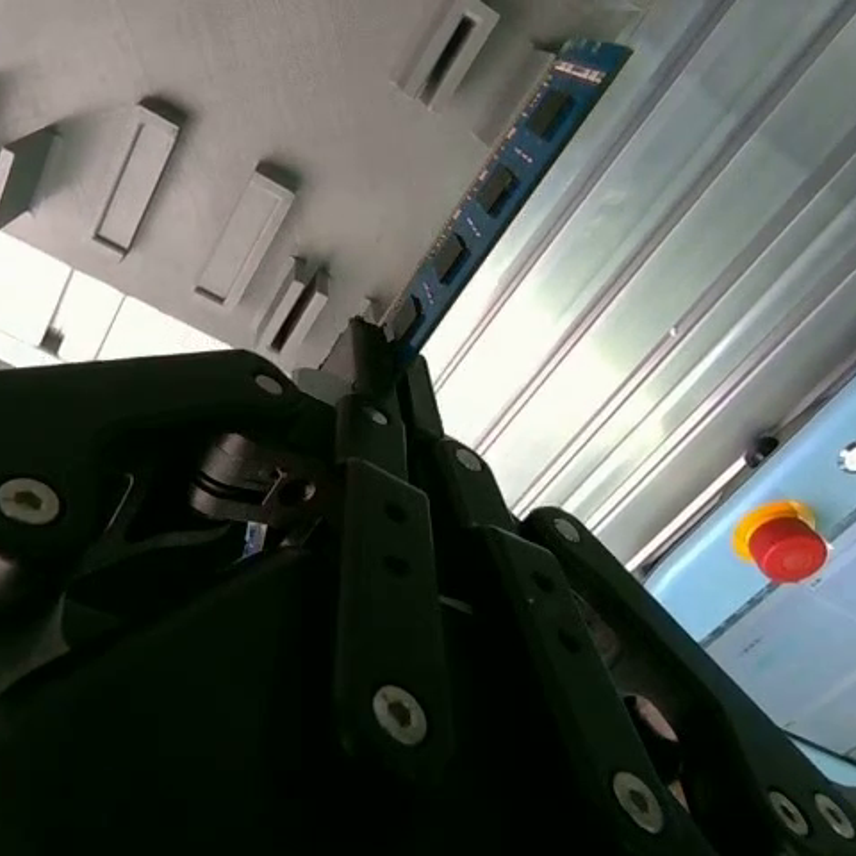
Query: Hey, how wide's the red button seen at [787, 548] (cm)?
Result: 2.9 centimeters wide.
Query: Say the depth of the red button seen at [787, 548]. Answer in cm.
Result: Depth: 30.8 centimeters.
